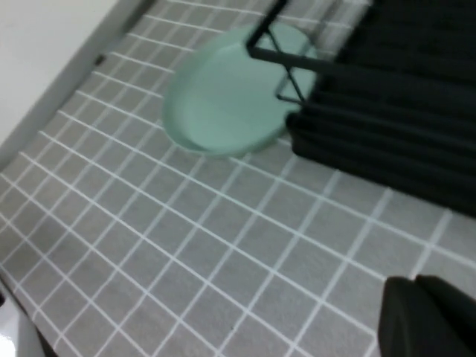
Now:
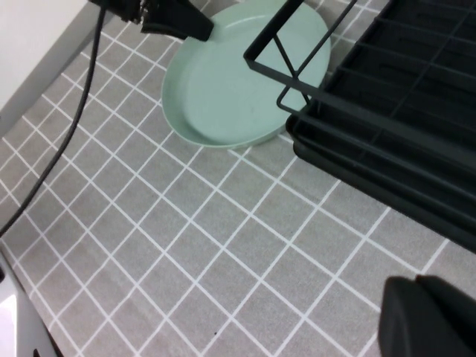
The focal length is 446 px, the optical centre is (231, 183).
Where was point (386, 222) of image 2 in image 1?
[388, 203]
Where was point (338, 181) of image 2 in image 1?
[338, 172]
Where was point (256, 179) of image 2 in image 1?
[260, 180]
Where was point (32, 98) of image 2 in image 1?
[29, 135]
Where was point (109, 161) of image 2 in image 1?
[111, 182]
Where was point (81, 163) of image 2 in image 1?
[82, 187]
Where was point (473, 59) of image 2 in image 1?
[447, 56]
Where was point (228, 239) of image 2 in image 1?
[237, 237]
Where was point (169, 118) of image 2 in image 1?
[170, 134]
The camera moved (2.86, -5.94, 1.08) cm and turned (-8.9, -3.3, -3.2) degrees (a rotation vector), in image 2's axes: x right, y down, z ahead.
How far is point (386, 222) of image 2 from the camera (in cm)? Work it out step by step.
Match in image 1: (388, 203)
Lens distortion: small
Corrected for the turn = (388, 203) rotated by (8.9, 3.3, 3.2) degrees = (419, 143)
Disparity in y = 143 − 222 = -79 px
Pixels from centre = 143 − 183 = -40 px
Depth = (focal length × move down − pixels from centre × move ahead) ÷ disparity = (446 × (-5.94) − (-40) × 1.08) ÷ (-79) = (-2649.24 − (-43.2)) ÷ (-79) = -2606.04 ÷ (-79) = 33.0 cm
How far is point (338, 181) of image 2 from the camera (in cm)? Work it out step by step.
Match in image 1: (338, 172)
Lens distortion: small
Corrected for the turn = (338, 172) rotated by (8.9, 3.3, 3.2) degrees = (370, 108)
Disparity in y = 108 − 181 = -73 px
Pixels from centre = 108 − 183 = -75 px
Depth = (focal length × move down − pixels from centre × move ahead) ÷ disparity = (446 × (-5.94) − (-75) × 1.08) ÷ (-73) = (-2649.24 − (-81)) ÷ (-73) = -2568.24 ÷ (-73) = 35.2 cm
